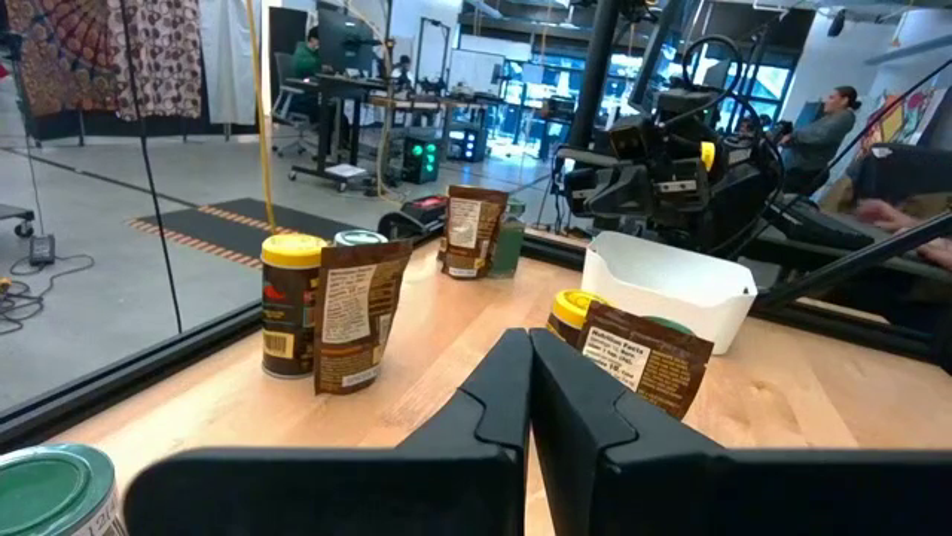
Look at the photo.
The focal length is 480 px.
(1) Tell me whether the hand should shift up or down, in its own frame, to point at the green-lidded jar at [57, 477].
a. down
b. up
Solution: a
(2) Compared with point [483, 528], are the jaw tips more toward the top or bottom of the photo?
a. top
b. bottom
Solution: a
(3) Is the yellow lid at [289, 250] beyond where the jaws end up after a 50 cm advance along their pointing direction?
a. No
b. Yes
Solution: a
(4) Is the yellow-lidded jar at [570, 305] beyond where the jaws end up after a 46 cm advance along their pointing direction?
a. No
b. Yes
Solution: a
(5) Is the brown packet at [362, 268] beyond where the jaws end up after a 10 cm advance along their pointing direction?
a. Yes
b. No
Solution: a
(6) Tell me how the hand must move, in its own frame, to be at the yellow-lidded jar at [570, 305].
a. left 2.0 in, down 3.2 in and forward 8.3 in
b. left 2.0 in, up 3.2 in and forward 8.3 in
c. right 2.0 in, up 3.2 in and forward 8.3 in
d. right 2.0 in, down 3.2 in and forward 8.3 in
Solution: d
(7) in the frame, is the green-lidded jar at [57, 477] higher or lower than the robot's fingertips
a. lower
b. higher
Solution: a
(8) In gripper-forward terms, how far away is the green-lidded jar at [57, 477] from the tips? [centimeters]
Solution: 2.0 cm
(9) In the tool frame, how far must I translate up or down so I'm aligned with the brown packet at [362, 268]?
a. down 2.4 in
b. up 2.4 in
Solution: a
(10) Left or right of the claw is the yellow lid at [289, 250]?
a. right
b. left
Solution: b
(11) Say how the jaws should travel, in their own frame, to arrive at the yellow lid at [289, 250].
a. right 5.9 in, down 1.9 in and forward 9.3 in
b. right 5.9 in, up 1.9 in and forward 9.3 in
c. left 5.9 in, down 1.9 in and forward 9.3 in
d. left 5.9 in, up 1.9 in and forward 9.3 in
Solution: c
